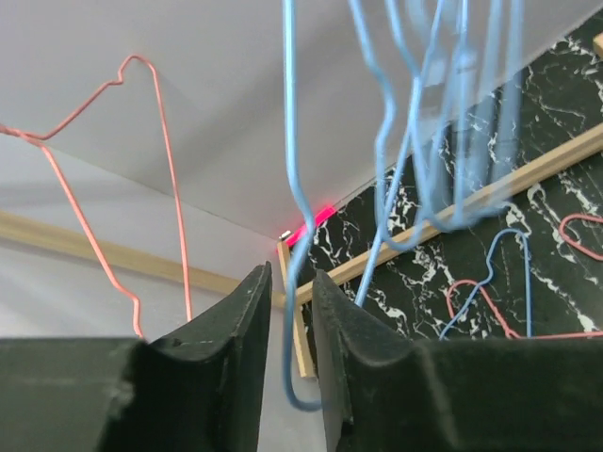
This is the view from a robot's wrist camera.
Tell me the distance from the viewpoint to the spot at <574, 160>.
18.3 inches.
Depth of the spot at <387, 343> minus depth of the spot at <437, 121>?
-21.7 inches.
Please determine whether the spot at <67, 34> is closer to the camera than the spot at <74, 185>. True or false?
True.
